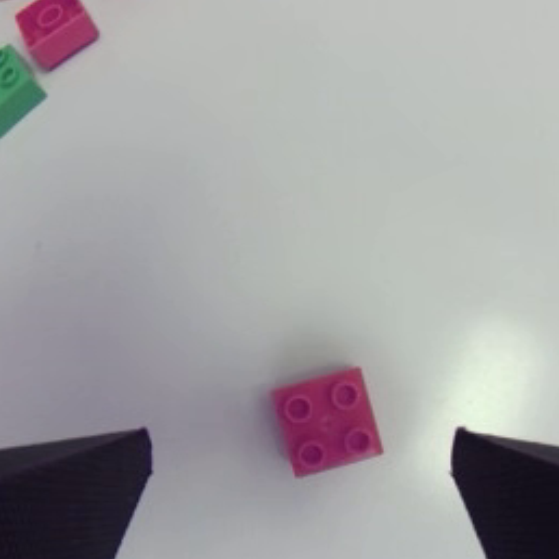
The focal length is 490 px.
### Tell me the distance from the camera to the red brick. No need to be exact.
6 inches

